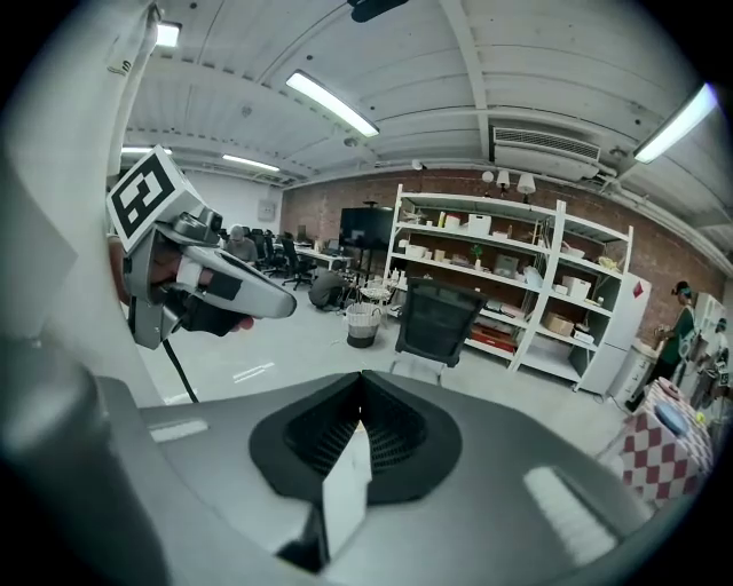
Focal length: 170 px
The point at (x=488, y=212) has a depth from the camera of 1.9 m.
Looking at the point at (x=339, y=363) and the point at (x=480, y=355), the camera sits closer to the point at (x=339, y=363).
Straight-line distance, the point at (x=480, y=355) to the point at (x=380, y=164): 3.4 m.
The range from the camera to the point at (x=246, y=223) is 4.3 m.
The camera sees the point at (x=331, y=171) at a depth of 3.7 m.
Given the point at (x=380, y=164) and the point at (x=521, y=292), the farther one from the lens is the point at (x=380, y=164).
